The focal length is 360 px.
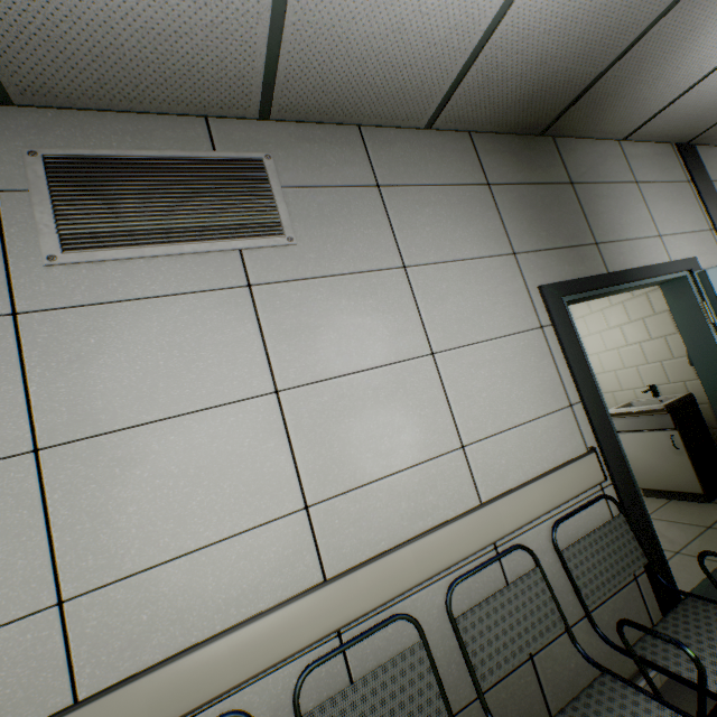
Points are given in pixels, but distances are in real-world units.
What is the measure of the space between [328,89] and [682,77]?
2513 mm

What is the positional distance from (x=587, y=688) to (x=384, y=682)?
0.83 meters

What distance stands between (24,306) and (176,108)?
1.06 m

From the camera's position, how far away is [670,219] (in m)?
3.01

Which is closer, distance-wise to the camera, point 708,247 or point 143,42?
point 143,42

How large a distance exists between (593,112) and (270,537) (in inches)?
131

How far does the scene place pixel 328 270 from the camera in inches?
68.7

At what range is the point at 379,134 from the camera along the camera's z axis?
207 centimetres

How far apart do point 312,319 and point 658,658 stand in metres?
2.02

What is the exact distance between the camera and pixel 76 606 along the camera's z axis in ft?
3.74

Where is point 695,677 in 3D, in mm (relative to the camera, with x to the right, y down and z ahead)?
(1266, 1198, 1348)

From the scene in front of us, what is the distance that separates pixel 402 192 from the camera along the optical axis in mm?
2031

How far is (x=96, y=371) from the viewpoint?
51.5 inches

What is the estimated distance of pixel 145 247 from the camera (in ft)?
4.77

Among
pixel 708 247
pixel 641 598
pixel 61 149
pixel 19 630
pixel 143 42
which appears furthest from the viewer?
pixel 708 247

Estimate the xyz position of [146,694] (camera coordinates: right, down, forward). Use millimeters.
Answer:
(-660, 1044, 1115)

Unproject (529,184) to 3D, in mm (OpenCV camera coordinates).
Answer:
(1169, -1192, 2453)

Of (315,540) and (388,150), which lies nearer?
(315,540)

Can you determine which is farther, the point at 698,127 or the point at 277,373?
the point at 698,127

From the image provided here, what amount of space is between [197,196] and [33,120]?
0.65 meters

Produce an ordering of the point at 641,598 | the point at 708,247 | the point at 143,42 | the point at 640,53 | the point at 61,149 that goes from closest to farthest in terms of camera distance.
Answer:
the point at 143,42
the point at 61,149
the point at 641,598
the point at 640,53
the point at 708,247

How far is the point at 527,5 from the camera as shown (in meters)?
1.61

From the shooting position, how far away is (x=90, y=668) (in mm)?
1117
